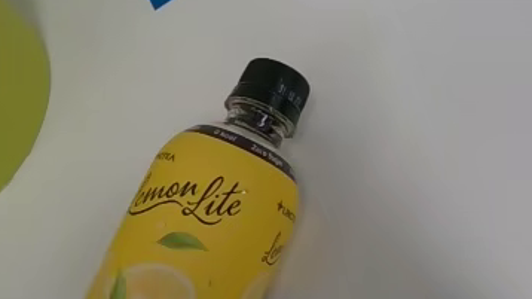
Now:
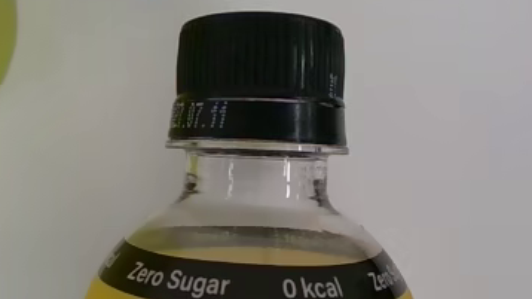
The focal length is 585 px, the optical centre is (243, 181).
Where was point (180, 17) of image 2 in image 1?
[189, 18]
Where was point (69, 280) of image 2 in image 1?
hidden
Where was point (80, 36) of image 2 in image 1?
[104, 63]
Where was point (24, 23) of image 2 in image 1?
[55, 68]
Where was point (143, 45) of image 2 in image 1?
[159, 53]
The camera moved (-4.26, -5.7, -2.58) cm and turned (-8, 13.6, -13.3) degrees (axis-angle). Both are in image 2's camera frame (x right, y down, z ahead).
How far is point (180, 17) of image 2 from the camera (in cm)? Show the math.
Match in image 1: (189, 18)
Lens distortion: small
Without the rotation = (189, 18) rotated by (8, -13.6, 13.3) degrees = (91, -110)
Disparity in y = -110 - 17 = -127 px
Pixels from centre = -110 - 181 = -291 px
Depth = (focal length × move down - pixels from centre × move ahead) / disparity = (585 × (-5.7) - (-291) × (-2.58)) / (-127) = (-3334.5 - 750.78) / (-127) = -4085.28 / (-127) = 32.2 cm
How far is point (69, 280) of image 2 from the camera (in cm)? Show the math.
Match in image 1: hidden, so can't triangulate
Estimated depth ≈ 28.5 cm
